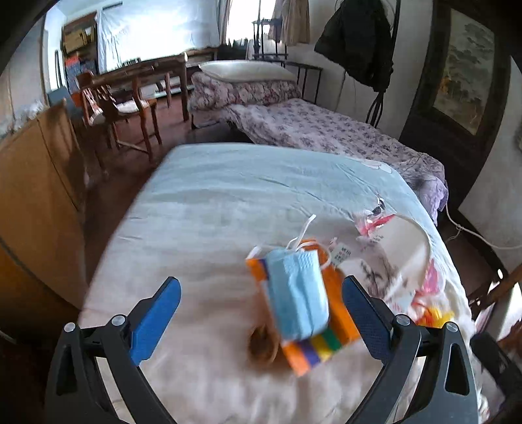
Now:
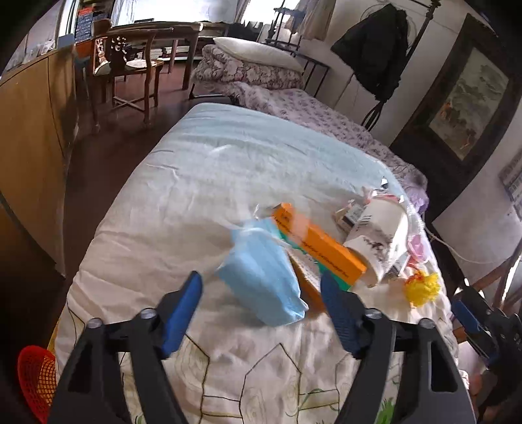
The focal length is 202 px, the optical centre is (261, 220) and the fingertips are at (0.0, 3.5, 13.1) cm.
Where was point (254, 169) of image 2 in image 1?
[219, 222]
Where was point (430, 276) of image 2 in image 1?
[442, 315]
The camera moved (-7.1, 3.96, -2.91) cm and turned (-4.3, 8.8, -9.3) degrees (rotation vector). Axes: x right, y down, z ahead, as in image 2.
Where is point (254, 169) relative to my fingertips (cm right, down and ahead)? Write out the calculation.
In image 1: (219, 222)
Lens distortion: small
Without the rotation = (219, 222) rotated by (4.3, -8.8, 9.3) degrees = (187, 197)
Parallax in x = 187 − 254 = -67 px
Pixels from centre = 187 − 261 = -74 px
Depth = (focal length × move right − pixels from centre × move ahead) ÷ parallax = (202 × (-7.1) − (-74) × (-2.91)) ÷ (-67) = (-1434.2 − 215.34) ÷ (-67) = -1649.54 ÷ (-67) = 24.6 cm
Right of the camera ≈ -0.9 cm
Down from the camera ≈ -6.5 cm
From the fingertips = (right, down, depth) − fingertips = (-0.9, -6.5, 24.6) − (0.0, 3.5, 13.1) = (-0.9, -10.0, 11.5) cm
Between the fingers? no
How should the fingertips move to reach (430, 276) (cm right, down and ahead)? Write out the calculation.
In image 1: (442, 315)
Lens distortion: too large to triangulate
Depth by eye ≈ 17.4 cm
Right of the camera ≈ 20.7 cm
Down from the camera ≈ 6.8 cm
From the fingertips = (right, down, depth) − fingertips = (20.7, 6.8, 17.4) − (0.0, 3.5, 13.1) = (20.7, 3.3, 4.3) cm
Between the fingers? no
